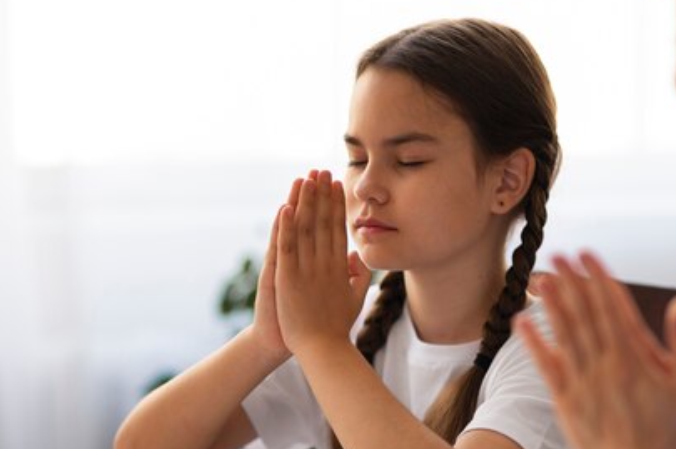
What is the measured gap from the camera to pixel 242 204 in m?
3.09

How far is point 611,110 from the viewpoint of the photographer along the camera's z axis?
2957 millimetres

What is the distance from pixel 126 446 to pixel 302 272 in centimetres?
29

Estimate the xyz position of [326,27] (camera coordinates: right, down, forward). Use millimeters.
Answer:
(-27, -449, 3025)

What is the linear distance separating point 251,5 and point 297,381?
1.56m

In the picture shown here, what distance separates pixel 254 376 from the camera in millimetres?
1522

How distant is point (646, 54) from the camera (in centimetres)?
293

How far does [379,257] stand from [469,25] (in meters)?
0.31

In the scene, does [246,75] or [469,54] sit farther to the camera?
[246,75]

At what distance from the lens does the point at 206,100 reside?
9.98ft

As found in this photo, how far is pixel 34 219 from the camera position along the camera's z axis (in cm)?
301

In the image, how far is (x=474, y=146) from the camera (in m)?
1.54

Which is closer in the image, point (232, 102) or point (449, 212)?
point (449, 212)

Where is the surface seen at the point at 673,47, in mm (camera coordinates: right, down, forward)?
(748, -395, 2944)

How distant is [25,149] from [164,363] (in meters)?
0.59

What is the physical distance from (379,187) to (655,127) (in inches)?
63.4

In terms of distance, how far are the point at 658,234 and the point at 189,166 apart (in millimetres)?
1083

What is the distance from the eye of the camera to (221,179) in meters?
3.08

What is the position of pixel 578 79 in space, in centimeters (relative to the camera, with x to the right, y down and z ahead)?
(54, -32, 295)

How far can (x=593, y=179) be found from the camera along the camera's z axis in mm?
2989
